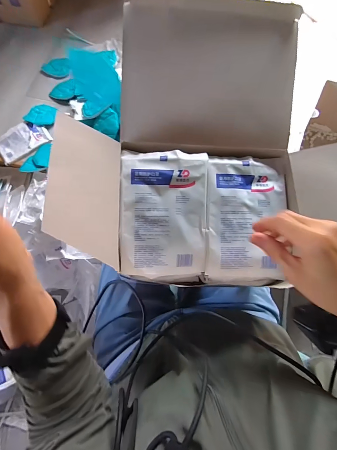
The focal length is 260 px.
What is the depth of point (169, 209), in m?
0.372
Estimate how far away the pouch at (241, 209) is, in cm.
39.8
